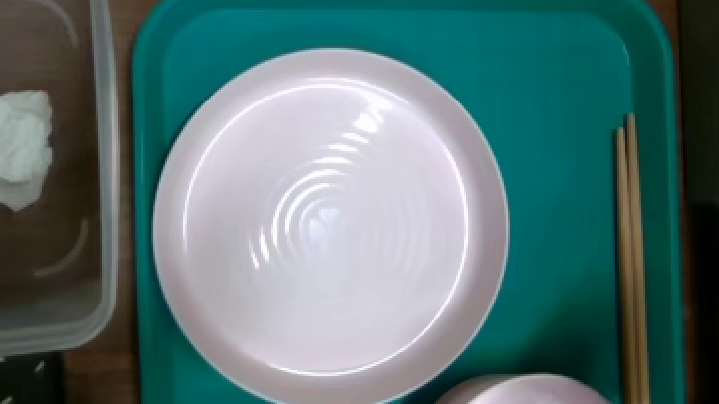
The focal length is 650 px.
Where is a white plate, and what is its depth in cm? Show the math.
Position in the image: (333, 207)
Opposite edges: (154, 229), (506, 229)
Size in the image = 506 - 154 = 352 px
True size ≈ 18.6 cm
Depth = focal length * true size / size in the image = 650 * 18.6 / 352 = 34.3 cm
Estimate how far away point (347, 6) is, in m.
0.354
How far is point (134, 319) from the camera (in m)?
0.341
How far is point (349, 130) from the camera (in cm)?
34.7
